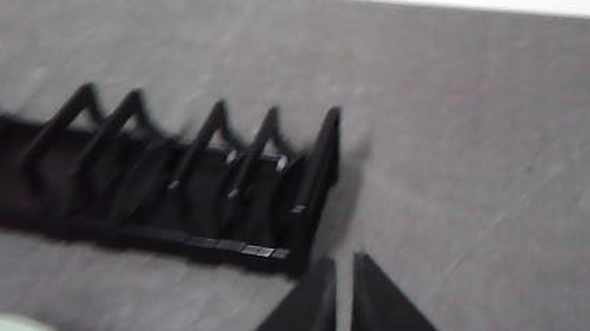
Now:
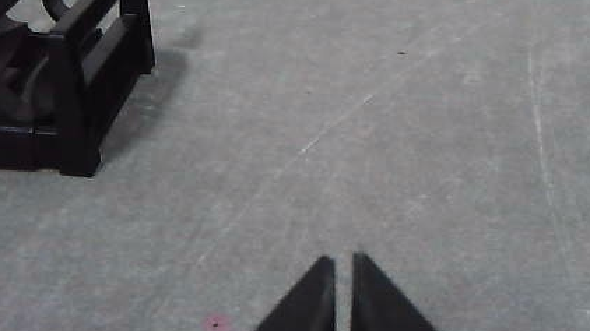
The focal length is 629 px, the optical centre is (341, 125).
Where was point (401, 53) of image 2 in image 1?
[529, 170]
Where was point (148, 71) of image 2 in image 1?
[336, 183]
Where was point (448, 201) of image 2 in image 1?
[555, 327]
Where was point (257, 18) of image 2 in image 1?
[414, 126]
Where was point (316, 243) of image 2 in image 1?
out of view
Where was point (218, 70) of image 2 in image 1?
[386, 183]
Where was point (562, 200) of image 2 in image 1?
out of view
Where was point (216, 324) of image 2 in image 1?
out of view
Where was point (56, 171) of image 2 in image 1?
[285, 275]
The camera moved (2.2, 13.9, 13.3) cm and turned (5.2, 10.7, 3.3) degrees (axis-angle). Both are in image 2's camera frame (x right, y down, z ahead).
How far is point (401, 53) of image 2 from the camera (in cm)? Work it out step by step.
Match in image 1: (529, 170)
Lens distortion: small
Corrected for the turn = (529, 170) rotated by (-5.2, -10.7, -3.3) degrees = (411, 218)
Shift in y = 218 - 53 = 165 px
Pixels from centre = 218 - 125 = 93 px
Depth = (focal length * move down - pixels from centre * move ahead) / shift = (629 * 13.9 - 93 * 13.3) / 165 = (8743.1 - 1236.9) / 165 = 7506.2 / 165 = 45.5 cm
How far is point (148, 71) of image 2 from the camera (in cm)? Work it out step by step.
Match in image 1: (336, 183)
Lens distortion: small
Corrected for the turn = (336, 183) rotated by (-5.2, -10.7, -3.3) degrees = (221, 247)
Shift in y = 247 - 71 = 176 px
Pixels from centre = 247 - 125 = 122 px
Depth = (focal length * move down - pixels from centre * move ahead) / shift = (629 * 13.9 - 122 * 13.3) / 176 = (8743.1 - 1622.6) / 176 = 7120.5 / 176 = 40.5 cm
